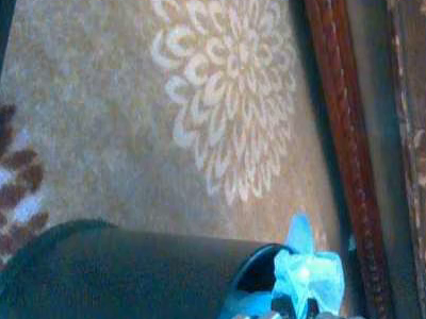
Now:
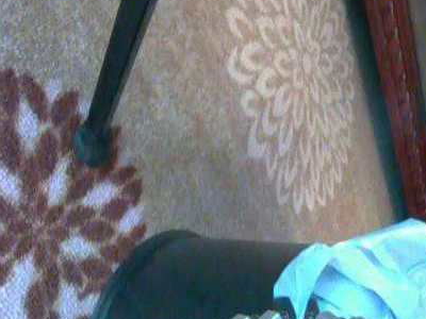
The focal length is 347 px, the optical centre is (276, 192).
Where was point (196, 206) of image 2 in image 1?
[110, 195]
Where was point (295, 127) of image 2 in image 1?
[228, 116]
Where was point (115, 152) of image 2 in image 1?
[8, 134]
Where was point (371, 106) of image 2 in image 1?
[312, 100]
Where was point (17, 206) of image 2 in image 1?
out of view
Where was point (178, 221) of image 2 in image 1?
[88, 211]
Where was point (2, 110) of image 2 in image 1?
out of view
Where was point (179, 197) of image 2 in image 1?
[89, 184]
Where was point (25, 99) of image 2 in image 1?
out of view
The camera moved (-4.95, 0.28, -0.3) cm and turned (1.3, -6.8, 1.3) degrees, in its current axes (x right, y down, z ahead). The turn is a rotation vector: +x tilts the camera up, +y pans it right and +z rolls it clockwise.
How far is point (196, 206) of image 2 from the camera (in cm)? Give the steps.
Match in image 1: (110, 195)
Lens distortion: small
With the camera's turn undone = (110, 195) rotated by (-1.3, 6.8, -1.3) degrees = (158, 206)
Shift in x = 158 - 196 = -38 px
Pixels from centre = 158 - 276 = -118 px
Depth = (focal length * move right - pixels from centre * move ahead) / shift = (347 * (-4.95) - (-118) * (-0.3)) / (-38) = (-1717.65 - 35.4) / (-38) = -1753.05 / (-38) = 46.1 cm
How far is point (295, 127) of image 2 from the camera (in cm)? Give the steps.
Match in image 1: (228, 116)
Lens distortion: small, but non-square pixels can throw off triangulation
Estimated depth ~ 64.5 cm
